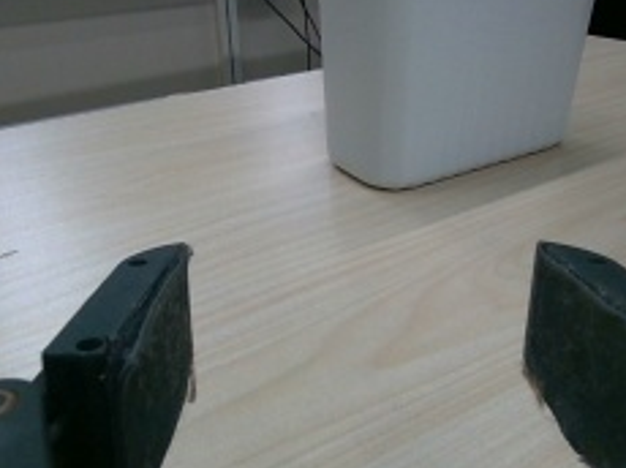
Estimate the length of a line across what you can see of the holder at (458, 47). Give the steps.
True size ≈ 14.0 cm
Opposite edges: (324, 71), (579, 53)
Apparent size = sqrt((579 - 324)^2 + (71 - 53)^2) = 256 px
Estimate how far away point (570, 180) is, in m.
0.314
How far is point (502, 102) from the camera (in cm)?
31.0
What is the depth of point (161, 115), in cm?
43.3
